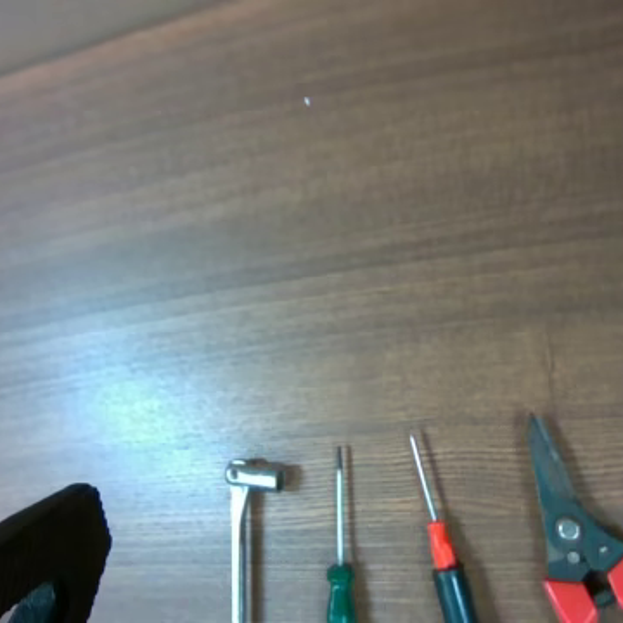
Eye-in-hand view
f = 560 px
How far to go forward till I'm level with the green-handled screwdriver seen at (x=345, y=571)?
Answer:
~14.5 cm
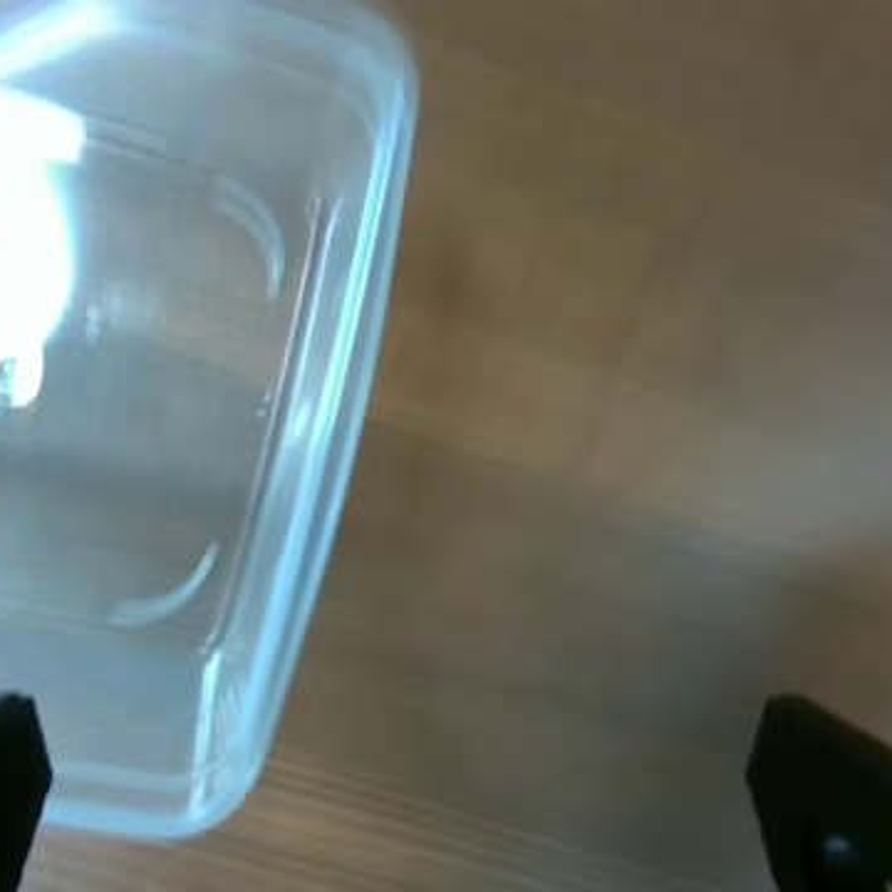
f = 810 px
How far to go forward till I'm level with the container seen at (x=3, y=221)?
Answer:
~18.1 cm
